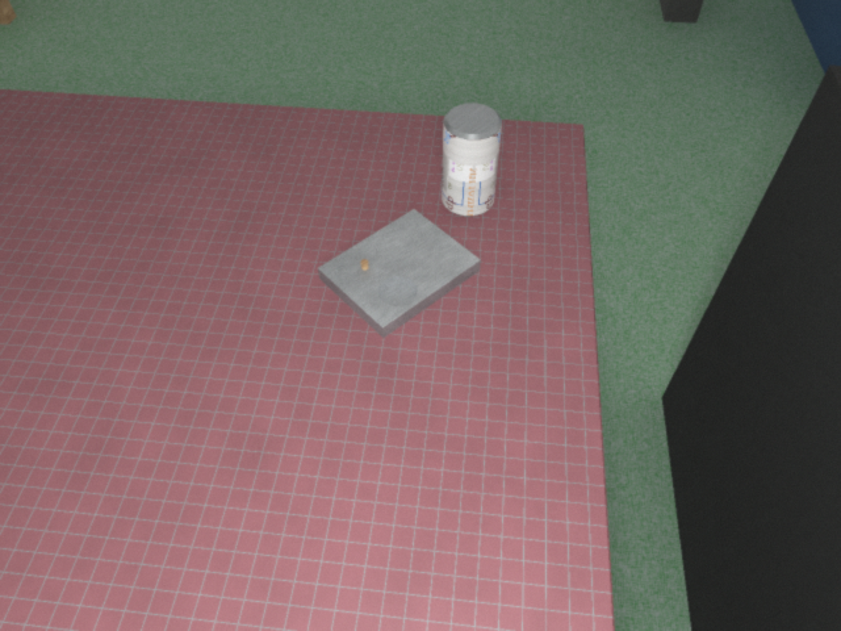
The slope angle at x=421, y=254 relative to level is 0 deg.
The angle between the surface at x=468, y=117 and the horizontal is 0 deg.
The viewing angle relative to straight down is 39 deg.
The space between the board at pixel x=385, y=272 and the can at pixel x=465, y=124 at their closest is 1.6 inches.
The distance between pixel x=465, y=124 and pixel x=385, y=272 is 7.4 inches.
